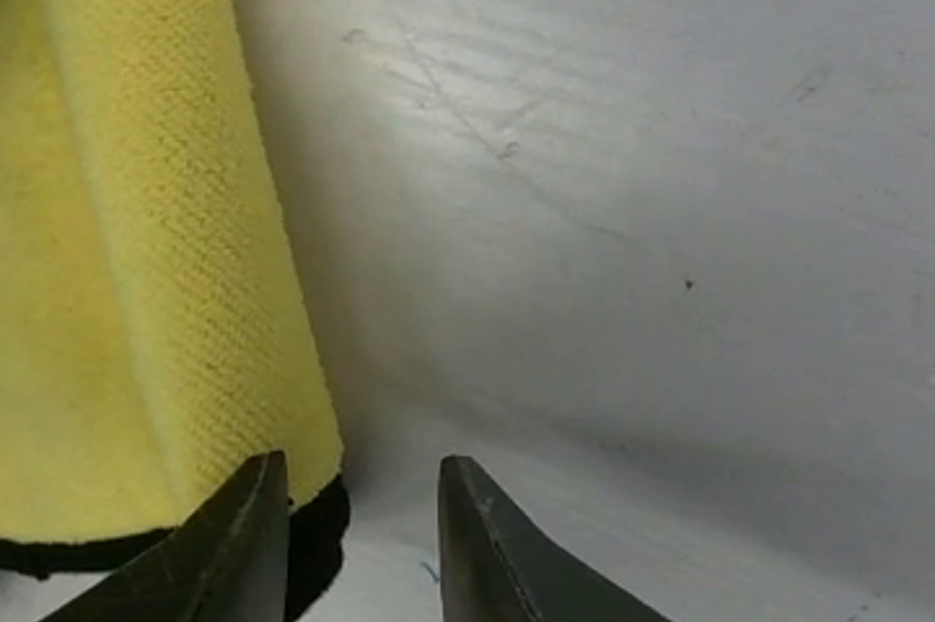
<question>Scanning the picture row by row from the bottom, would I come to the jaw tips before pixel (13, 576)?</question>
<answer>Nope.</answer>
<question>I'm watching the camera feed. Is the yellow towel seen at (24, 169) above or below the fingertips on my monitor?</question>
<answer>Above.</answer>
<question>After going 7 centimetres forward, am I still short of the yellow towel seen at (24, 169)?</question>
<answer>Nope.</answer>
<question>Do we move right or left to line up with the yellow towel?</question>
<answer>Left.</answer>
